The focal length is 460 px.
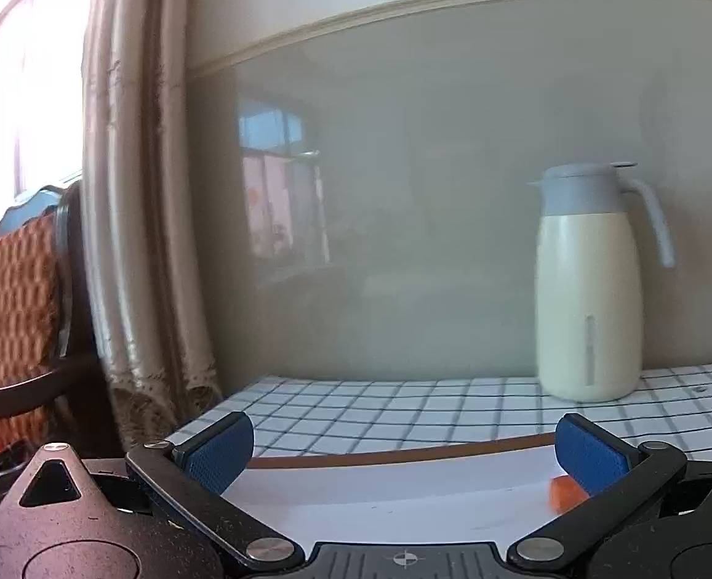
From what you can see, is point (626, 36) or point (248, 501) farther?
point (626, 36)

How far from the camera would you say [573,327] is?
473 millimetres

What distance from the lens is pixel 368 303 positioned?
2.264 feet

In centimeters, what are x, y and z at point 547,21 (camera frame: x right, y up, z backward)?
(26.2, 39.0, -54.0)

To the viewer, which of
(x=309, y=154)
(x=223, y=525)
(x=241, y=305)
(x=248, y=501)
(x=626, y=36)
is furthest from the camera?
(x=241, y=305)

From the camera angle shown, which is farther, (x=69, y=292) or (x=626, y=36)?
(x=69, y=292)

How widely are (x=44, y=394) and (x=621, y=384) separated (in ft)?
2.778

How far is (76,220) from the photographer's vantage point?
746 millimetres

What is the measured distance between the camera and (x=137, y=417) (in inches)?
27.34

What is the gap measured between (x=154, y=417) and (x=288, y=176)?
44.5cm

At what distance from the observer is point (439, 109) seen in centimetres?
61.6

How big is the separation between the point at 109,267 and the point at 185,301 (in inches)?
5.67

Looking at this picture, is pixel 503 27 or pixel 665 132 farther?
pixel 503 27

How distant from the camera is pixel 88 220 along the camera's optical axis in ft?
2.250

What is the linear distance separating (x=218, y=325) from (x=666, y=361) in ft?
2.386

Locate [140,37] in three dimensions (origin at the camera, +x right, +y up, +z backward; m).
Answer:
(-0.386, 0.435, -0.651)

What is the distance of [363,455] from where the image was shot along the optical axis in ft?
1.155

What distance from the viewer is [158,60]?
0.674 m

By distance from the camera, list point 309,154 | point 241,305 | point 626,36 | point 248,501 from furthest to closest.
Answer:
point 241,305 > point 309,154 > point 626,36 > point 248,501

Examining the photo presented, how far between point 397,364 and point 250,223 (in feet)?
1.084

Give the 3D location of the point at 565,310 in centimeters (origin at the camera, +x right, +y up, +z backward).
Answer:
(23.4, -2.3, -48.0)

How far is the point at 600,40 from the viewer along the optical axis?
51.6cm

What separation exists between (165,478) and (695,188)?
0.674 meters
